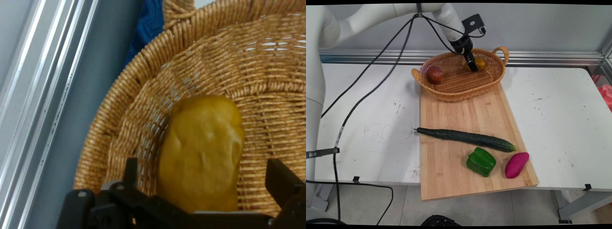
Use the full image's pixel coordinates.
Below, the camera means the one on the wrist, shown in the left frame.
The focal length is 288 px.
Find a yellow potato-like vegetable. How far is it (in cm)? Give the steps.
Position in the image: (203, 152)
Edge pixels: (159, 150), (240, 157)
Size in pixels = √((240 - 159)² + (157 - 150)²) = 81 px
Actual size ≈ 5.1 cm
Depth = focal length · actual size / size in pixels = 288 · 5.1 / 81 = 18.1 cm
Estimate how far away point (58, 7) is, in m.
0.347
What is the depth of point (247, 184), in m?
0.218
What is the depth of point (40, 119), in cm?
35.8
